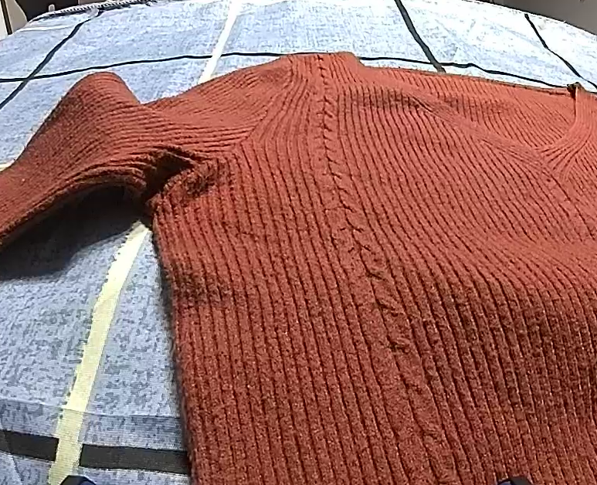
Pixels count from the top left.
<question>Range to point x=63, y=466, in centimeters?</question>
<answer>10.5 cm</answer>
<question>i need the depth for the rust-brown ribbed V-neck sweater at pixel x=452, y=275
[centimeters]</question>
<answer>14.3 cm</answer>
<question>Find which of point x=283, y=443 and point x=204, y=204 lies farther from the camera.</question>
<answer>Point x=204, y=204</answer>
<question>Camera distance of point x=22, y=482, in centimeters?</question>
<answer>10.1 cm</answer>
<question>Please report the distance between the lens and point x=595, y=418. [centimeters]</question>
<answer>11.2 cm</answer>
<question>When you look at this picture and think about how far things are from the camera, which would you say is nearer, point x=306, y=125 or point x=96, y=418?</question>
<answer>Point x=96, y=418</answer>
